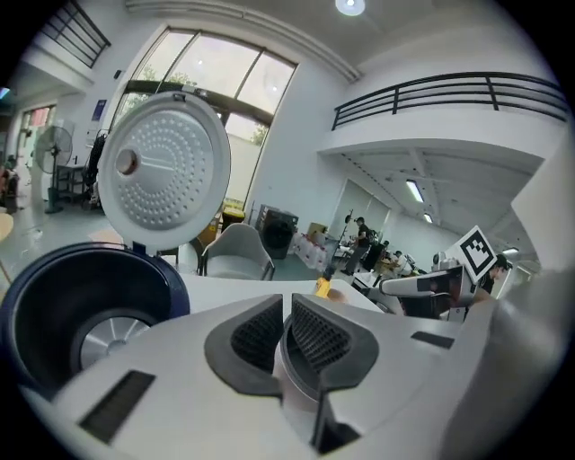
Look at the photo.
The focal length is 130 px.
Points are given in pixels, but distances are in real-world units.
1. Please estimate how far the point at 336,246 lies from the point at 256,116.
It comes to 3.97 metres.
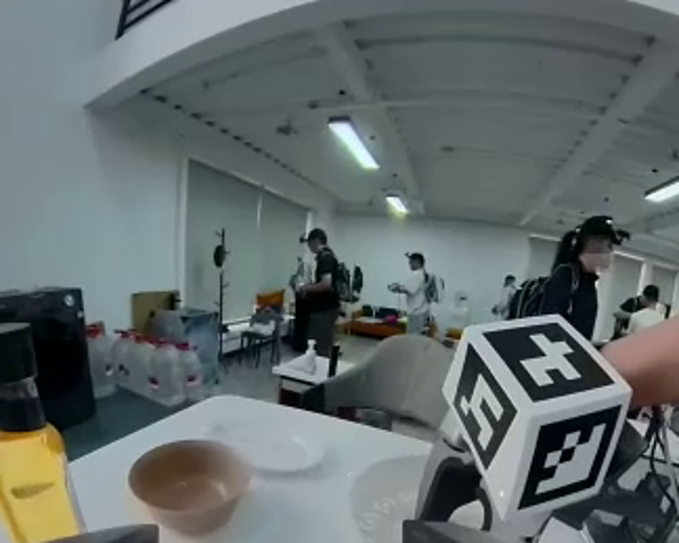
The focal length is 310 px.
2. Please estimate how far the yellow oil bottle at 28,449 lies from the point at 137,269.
It comes to 3.50 metres.
